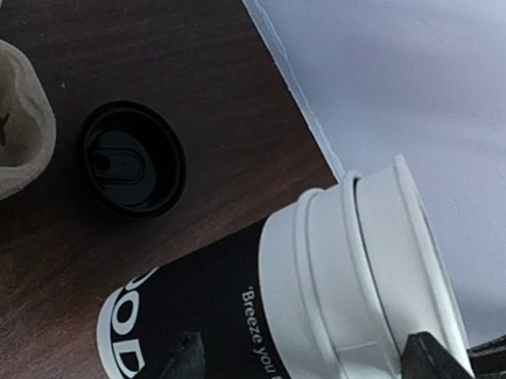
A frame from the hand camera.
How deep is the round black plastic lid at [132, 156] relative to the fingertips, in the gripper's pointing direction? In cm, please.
18.8 centimeters
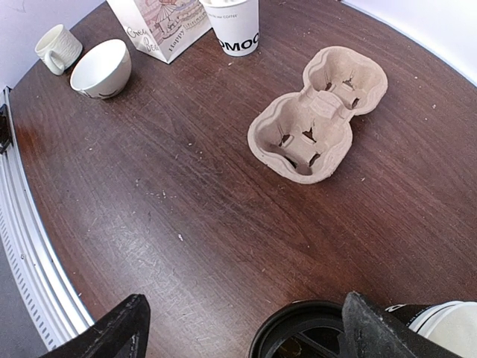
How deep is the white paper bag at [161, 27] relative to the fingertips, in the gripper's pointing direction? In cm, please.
34.3 centimeters
